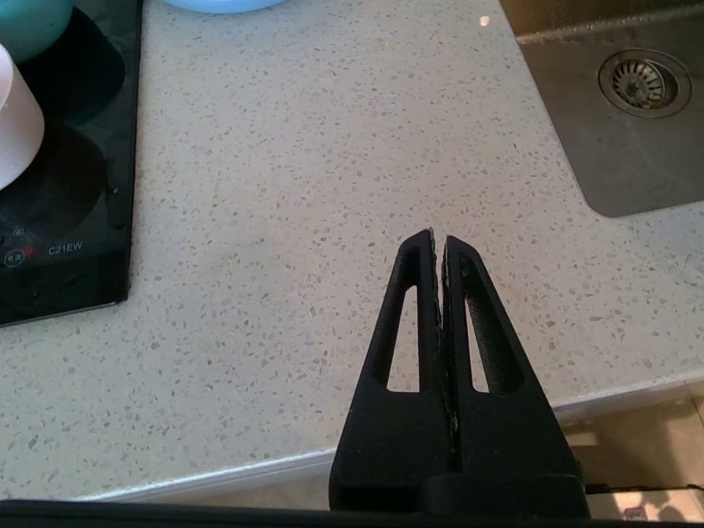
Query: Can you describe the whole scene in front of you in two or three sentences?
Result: I'm looking down at a pale speckled countertop, with my closed black gripper fingers over its near edge. A black glass cooktop is on the left with a white item and a teal item on it, and part of a metal sink with a drain is at the upper right. The edge of a light blue object shows at the top.
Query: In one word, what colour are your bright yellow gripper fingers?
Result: Black
Query: Report the depth value at pixel (402,69). I need it in millimeters. Answer in a sentence.
Result: From the viewpoint of this photo, pixel (402,69) is 345 mm away.
Query: the depth at the black induction hob at (26,241) (millimeters)? Answer in a sentence.
Result: Relative to the camera, the black induction hob at (26,241) sits at a depth of 319 mm.
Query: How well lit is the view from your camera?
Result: Well lit, with some soft shadows
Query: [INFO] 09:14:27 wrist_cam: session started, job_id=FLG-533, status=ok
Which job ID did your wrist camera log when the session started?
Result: The logged job ID is FLG-533.
Query: Which object, pixel (592,187) or pixel (391,94), has more distance to the camera? Answer in a sentence.
Result: Between pixel (592,187) and pixel (391,94), the one lying at greater depth is pixel (391,94).
